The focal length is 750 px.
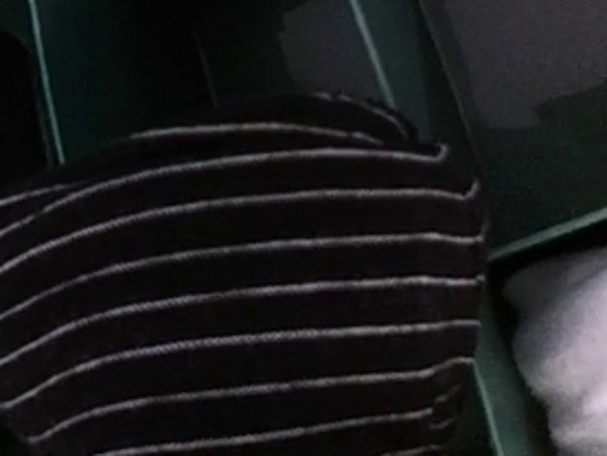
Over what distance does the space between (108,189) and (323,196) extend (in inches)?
0.84

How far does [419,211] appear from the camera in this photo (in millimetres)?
75

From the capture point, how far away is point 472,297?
3.10 inches

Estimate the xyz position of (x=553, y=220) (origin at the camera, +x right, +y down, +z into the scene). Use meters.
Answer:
(0.055, -0.001, 0.159)

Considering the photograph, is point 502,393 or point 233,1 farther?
point 233,1

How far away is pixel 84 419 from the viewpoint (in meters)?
0.071

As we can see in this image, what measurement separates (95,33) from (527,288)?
0.337 ft

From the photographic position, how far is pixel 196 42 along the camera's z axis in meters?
0.195

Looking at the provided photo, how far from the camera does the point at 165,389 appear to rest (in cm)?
7.0

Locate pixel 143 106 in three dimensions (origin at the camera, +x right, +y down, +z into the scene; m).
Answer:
(-0.036, -0.027, 0.162)

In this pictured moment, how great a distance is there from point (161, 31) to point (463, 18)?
75 mm

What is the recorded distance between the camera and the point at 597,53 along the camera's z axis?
6.11 inches

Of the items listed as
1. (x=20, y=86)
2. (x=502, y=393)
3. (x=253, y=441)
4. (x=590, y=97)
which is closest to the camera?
(x=253, y=441)

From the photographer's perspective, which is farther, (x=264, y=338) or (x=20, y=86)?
(x=20, y=86)

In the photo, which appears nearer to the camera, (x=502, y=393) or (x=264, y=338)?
(x=264, y=338)

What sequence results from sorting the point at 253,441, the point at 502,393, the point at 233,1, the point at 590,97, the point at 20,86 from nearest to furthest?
the point at 253,441 → the point at 502,393 → the point at 590,97 → the point at 233,1 → the point at 20,86

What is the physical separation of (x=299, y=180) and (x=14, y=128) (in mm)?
160

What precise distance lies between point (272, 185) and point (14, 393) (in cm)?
3.6

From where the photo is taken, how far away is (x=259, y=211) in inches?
2.83

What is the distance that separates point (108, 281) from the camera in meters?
0.072

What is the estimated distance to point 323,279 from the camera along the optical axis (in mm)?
72

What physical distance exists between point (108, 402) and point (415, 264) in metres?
0.033

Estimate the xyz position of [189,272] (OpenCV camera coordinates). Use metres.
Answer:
(-0.011, 0.004, 0.071)
